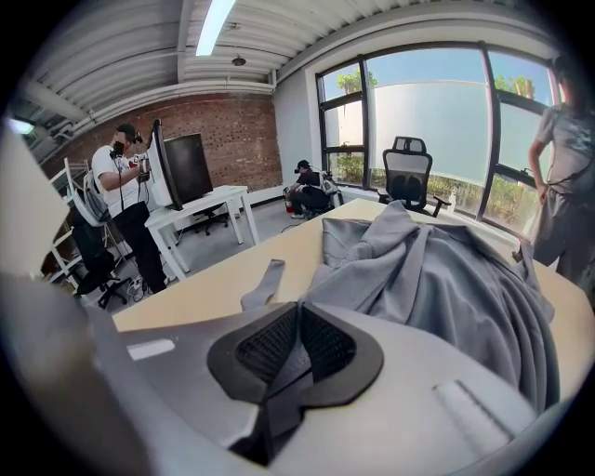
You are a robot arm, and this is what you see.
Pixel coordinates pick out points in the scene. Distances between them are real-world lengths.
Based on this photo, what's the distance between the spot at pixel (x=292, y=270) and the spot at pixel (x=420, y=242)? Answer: 22.8 cm
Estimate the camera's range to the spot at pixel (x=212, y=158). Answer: 217.7 cm
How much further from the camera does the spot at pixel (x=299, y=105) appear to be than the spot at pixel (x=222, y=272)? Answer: 175.2 cm
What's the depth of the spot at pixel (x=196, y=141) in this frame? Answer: 75.8 cm
